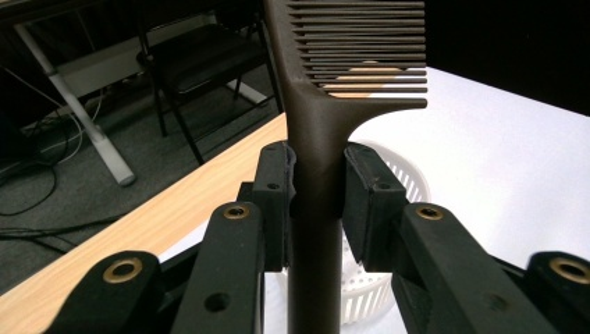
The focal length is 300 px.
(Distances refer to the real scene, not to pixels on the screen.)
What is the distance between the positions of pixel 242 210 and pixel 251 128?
1.442 metres

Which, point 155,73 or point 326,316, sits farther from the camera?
point 155,73

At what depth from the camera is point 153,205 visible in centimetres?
38.5

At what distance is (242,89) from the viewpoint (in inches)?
67.28

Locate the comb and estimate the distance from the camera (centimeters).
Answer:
(320, 132), 9.9 centimeters

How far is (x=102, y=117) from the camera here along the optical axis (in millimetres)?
1683

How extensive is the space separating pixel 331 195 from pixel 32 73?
1.822m

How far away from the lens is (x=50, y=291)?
316 millimetres

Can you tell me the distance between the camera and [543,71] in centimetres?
80.1

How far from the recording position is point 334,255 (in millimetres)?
105

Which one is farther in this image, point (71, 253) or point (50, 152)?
point (50, 152)

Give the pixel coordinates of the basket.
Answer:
[409, 178]

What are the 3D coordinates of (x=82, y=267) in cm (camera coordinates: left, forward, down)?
(23.6, 33.2, 11.2)

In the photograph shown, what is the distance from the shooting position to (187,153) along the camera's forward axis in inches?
55.89

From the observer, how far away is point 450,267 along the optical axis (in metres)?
0.056

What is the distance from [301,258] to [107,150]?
158.0 cm

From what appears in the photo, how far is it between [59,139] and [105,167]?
40.9 cm

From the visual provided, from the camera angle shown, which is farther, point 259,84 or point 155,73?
point 259,84

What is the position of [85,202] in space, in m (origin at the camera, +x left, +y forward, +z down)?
(0.885, 1.265, 0.149)
